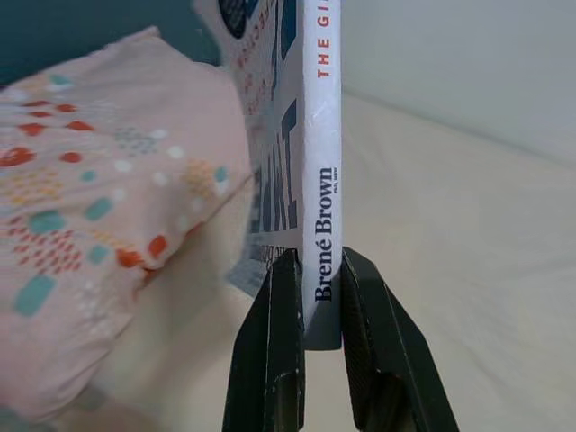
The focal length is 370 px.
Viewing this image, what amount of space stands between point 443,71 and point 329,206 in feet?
2.942

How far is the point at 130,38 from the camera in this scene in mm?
698

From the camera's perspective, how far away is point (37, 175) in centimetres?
38.4

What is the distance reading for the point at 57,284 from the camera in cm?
34.6

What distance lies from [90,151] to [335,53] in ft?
1.340

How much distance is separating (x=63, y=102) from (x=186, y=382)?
40.3 cm

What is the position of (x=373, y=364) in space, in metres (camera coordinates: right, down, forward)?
(0.016, 0.028, 0.067)

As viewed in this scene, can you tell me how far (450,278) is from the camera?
0.527 metres

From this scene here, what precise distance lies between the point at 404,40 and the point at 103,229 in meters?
0.771

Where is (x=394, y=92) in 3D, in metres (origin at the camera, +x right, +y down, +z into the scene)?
(0.266, -0.301, 0.916)

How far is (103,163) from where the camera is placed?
1.383 ft

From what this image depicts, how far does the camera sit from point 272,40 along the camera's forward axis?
0.446 feet

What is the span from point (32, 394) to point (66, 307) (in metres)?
0.080

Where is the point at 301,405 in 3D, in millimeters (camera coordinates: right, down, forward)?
(3, 36, 69)

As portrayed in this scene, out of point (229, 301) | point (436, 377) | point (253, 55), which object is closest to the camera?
point (436, 377)

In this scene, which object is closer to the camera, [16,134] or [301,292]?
[301,292]

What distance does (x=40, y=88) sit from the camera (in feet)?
1.687

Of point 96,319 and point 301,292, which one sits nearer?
point 301,292

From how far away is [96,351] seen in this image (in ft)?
1.223

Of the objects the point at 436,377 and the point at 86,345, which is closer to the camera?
the point at 436,377

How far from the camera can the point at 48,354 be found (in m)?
0.335

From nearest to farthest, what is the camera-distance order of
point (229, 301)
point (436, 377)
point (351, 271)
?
point (436, 377), point (351, 271), point (229, 301)

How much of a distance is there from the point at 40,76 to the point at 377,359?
63.3cm
